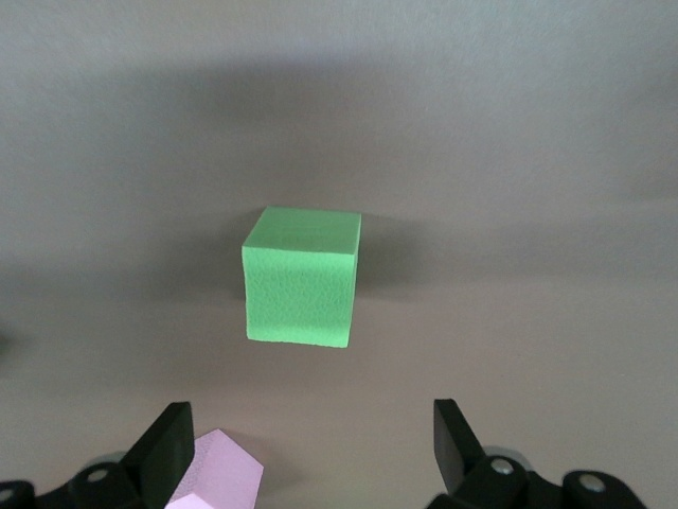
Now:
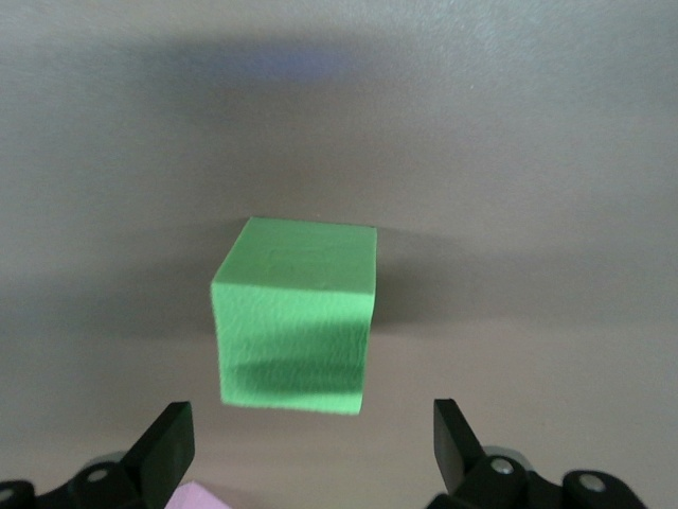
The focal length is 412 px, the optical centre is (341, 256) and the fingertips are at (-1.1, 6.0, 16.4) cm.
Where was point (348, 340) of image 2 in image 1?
[336, 288]
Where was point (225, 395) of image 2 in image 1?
[249, 332]
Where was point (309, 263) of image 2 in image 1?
[310, 236]
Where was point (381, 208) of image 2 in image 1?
[366, 198]
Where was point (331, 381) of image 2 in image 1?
[325, 318]
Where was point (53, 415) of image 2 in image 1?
[107, 369]
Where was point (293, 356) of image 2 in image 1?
[299, 300]
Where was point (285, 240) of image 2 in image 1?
[293, 221]
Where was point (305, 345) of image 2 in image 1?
[306, 292]
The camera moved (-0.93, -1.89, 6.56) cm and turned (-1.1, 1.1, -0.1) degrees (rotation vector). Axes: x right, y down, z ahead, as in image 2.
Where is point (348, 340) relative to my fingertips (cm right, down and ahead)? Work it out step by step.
In image 1: (336, 288)
Lens distortion: small
Corrected for the turn = (336, 288) rotated by (1.1, -1.1, 0.1) degrees = (328, 280)
Disparity in y = 280 - 340 = -60 px
Pixels from centre = 280 - 256 = 24 px
Depth = (focal length · move down - pixels from centre · move ahead) / disparity = (412 · (-1.89) - 24 · 6.56) / (-60) = (-778.68 - 157.44) / (-60) = -936.12 / (-60) = 15.6 cm
Right of the camera = (x - centre x) · depth / focal length = (348 - 341) · 15.6 / 412 = 0.3 cm
Down from the camera = (y - centre y) · depth / focal length = (340 - 256) · 15.6 / 412 = 3.2 cm
From the fingertips = (right, down, depth) - fingertips = (0.3, 3.2, 15.6) - (-1.1, 6.0, 16.4) = (1.4, -2.8, -0.8) cm
Between the fingers? no
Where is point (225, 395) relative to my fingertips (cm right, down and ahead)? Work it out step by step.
In image 1: (249, 332)
Lens distortion: small
Corrected for the turn = (249, 332) rotated by (1.1, -1.1, 0.1) degrees = (241, 324)
Disparity in y = 324 - 395 = -71 px
Pixels from centre = 324 - 256 = 68 px
Depth = (focal length · move down - pixels from centre · move ahead) / disparity = (412 · (-1.89) - 68 · 6.56) / (-71) = (-778.68 - 446.08) / (-71) = -1224.76 / (-71) = 17.3 cm
Right of the camera = (x - centre x) · depth / focal length = (225 - 341) · 17.3 / 412 = -4.9 cm
Down from the camera = (y - centre y) · depth / focal length = (395 - 256) · 17.3 / 412 = 5.8 cm
From the fingertips = (right, down, depth) - fingertips = (-4.9, 5.8, 17.3) - (-1.1, 6.0, 16.4) = (-3.8, -0.2, 0.9) cm
Between the fingers? maybe
